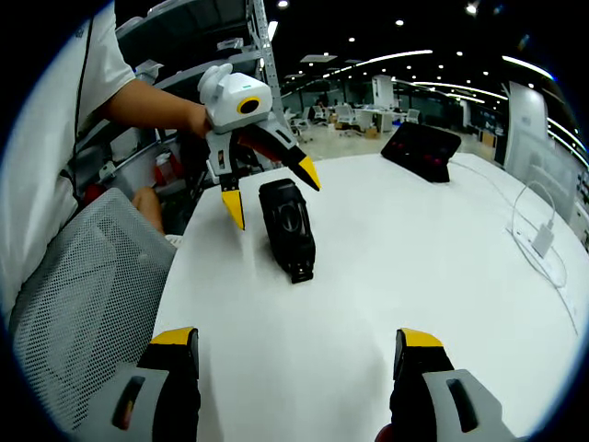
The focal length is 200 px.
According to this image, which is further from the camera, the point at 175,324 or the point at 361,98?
the point at 361,98

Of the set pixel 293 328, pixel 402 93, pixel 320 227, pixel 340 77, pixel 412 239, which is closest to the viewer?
pixel 293 328

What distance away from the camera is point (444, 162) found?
322 millimetres

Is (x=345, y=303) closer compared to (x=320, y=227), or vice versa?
(x=345, y=303)

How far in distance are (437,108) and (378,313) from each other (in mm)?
6083

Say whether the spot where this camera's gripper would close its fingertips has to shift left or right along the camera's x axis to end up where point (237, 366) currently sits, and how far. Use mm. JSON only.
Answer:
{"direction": "left", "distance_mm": 55}

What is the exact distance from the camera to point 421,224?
250mm

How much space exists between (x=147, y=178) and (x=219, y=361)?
121.2cm

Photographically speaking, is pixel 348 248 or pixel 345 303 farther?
pixel 348 248

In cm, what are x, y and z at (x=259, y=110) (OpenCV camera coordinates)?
(-4.5, -14.9, 19.7)

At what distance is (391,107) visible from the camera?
3967 millimetres

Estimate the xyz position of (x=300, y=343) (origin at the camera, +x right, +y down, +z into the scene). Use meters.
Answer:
(0.003, 0.094, 0.151)

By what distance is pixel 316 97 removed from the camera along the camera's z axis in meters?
4.665

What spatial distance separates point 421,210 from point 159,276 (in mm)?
442

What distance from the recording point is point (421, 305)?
15.5cm

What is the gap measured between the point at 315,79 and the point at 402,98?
2.580 meters

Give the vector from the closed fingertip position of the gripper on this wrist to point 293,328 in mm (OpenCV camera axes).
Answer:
(-7, 23, 37)

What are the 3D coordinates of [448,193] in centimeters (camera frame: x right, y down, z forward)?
(31.8, -8.6, 31.1)

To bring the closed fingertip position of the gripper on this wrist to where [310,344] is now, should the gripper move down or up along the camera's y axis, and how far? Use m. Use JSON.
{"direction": "down", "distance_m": 0.032}

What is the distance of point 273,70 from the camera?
64.0 cm

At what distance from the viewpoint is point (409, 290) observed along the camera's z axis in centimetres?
17.2

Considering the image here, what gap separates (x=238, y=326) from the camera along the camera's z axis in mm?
169

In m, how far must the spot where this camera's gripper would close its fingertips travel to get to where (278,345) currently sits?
0.047

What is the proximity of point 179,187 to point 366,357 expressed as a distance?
1.135m

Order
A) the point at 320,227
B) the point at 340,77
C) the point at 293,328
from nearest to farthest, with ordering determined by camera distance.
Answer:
the point at 293,328 → the point at 320,227 → the point at 340,77

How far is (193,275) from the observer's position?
23.2 centimetres

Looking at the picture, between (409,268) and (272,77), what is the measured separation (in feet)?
3.012
